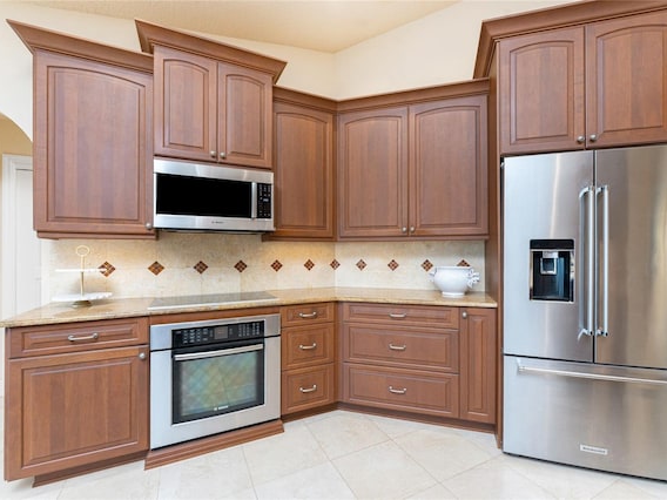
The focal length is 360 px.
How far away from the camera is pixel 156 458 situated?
211 cm

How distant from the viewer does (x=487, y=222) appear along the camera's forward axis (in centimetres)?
256

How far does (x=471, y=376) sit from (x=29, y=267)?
12.5 ft

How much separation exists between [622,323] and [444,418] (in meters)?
1.27

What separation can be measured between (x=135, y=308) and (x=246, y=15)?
7.69 ft

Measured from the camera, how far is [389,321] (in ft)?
8.56

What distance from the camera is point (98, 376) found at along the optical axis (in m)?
2.02

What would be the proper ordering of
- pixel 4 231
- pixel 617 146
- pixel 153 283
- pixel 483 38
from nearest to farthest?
pixel 617 146 → pixel 483 38 → pixel 153 283 → pixel 4 231

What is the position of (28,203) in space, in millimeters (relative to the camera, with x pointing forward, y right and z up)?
(3316, -2673, 408)

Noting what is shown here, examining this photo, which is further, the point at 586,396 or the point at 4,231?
the point at 4,231

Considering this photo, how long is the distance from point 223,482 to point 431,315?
5.16 feet

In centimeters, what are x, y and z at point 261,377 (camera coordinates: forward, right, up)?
(246, -48, -86)

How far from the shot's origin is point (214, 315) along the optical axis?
2.29 m

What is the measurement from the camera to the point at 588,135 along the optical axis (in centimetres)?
197

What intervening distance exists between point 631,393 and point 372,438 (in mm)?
1498

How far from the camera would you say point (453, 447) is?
2.23 metres

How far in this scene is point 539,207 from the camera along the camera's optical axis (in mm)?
2042

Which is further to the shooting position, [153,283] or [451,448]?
[153,283]

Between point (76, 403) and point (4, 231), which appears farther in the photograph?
point (4, 231)

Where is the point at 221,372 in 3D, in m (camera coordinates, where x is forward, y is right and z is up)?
(2.32, -0.70, -0.78)

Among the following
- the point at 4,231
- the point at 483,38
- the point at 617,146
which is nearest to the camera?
the point at 617,146

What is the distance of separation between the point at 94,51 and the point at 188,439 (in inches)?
93.7

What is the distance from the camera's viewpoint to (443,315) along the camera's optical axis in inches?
96.1
